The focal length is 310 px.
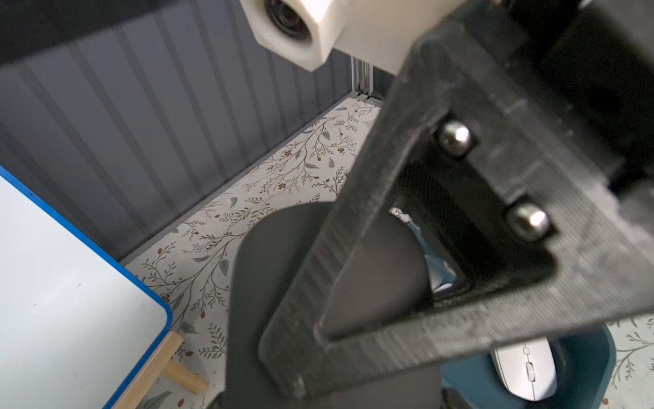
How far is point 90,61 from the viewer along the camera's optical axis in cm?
42.1

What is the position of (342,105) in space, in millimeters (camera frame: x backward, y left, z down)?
(-760, -36, -217)

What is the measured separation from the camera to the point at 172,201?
1.897ft

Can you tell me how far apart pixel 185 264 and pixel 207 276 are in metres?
0.048

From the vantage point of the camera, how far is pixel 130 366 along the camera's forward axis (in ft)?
0.976

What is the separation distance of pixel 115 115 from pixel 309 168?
31.3cm

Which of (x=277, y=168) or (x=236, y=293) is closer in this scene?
(x=236, y=293)

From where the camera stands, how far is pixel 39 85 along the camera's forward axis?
39.3cm

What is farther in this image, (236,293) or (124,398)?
(124,398)

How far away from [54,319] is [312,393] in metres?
0.300

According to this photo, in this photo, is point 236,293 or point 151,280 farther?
point 151,280

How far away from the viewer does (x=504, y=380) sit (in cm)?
30.8

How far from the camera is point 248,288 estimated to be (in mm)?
74

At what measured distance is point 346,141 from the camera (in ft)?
2.171

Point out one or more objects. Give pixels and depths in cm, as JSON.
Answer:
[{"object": "dark mouse", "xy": [269, 277], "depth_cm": 7.5}]

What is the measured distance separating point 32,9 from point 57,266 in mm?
285

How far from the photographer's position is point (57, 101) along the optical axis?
41.1cm

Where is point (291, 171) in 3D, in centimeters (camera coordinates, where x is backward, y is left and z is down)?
(-61.6, 6.8, -5.7)
